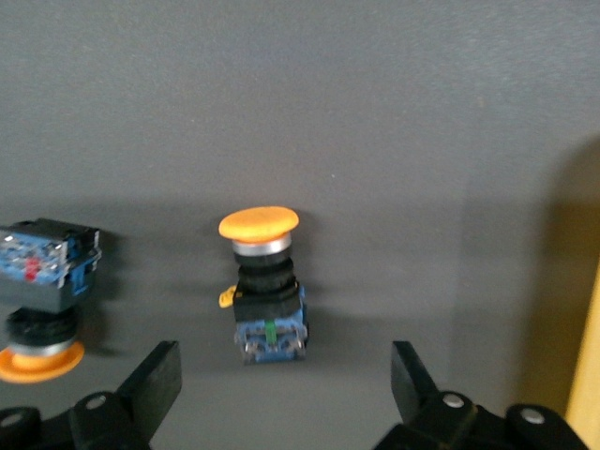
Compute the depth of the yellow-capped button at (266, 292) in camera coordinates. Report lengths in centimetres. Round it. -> Around 18 cm.
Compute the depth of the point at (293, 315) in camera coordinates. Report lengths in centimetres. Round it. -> Around 19 cm.
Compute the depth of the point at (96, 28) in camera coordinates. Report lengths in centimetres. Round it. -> Around 18 cm.
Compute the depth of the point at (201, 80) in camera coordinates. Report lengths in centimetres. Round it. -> Around 18 cm.
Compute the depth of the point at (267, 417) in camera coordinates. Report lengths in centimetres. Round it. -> Around 23 cm.
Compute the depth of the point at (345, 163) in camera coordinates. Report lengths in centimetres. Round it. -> Around 19 cm.
